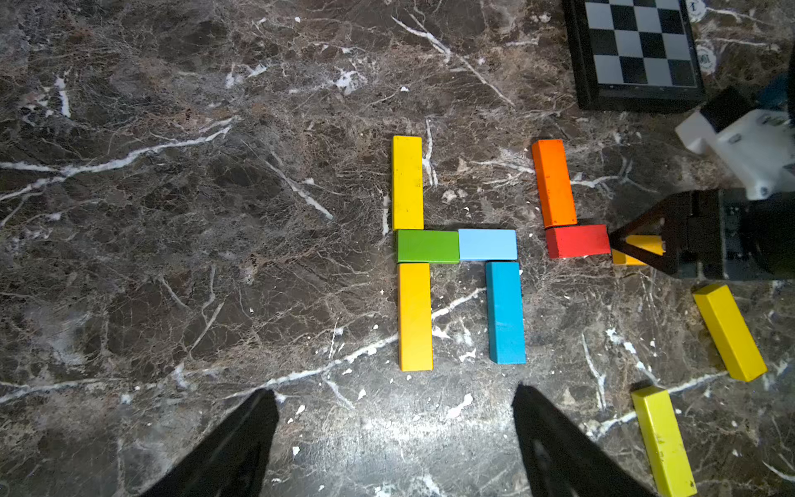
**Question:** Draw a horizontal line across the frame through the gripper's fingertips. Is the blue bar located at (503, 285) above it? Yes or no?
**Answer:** Yes.

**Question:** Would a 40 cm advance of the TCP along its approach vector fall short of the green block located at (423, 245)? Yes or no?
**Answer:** no

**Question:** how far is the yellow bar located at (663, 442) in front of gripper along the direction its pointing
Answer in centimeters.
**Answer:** About 9.5 cm, forward only.

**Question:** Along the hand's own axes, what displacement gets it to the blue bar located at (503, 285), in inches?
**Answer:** Move 4.3 in to the right, 2.8 in down and 6.4 in forward.

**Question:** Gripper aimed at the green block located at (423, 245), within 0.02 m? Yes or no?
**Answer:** no

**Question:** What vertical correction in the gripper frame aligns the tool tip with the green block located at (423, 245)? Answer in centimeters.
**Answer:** Go 3.6 cm down.

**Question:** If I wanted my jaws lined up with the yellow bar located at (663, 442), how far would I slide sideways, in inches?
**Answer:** Maybe 10.4 in to the right.

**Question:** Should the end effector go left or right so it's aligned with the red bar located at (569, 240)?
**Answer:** For the red bar located at (569, 240), it's right.

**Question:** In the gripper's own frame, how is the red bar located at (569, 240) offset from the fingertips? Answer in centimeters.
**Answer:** Measured from the fingertips in the end effector's frame, the red bar located at (569, 240) lies 18.6 cm to the right, 4.2 cm down and 19.5 cm forward.

